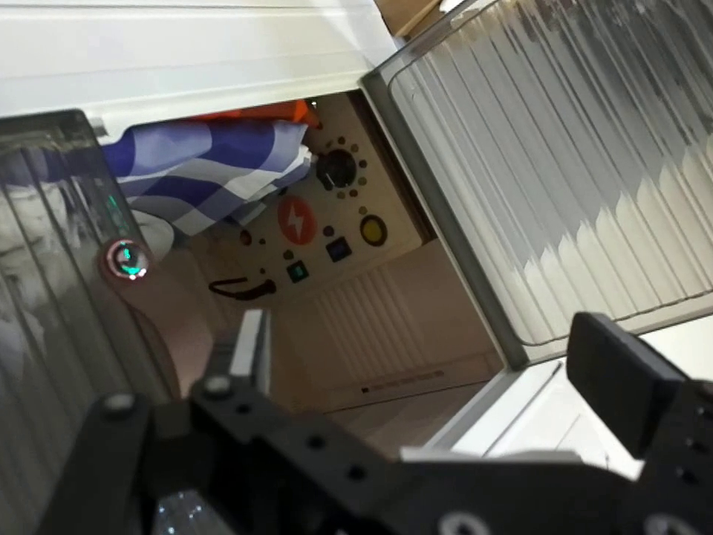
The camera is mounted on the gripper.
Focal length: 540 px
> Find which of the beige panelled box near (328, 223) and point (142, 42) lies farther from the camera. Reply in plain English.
Looks like the beige panelled box near (328, 223).
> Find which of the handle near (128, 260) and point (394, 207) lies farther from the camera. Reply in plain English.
Looks like point (394, 207).
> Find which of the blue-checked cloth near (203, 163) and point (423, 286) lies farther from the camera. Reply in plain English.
Looks like point (423, 286).
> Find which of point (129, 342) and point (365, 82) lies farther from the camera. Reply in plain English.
Looks like point (365, 82).
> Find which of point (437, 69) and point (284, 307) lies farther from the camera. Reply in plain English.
Looks like point (284, 307).
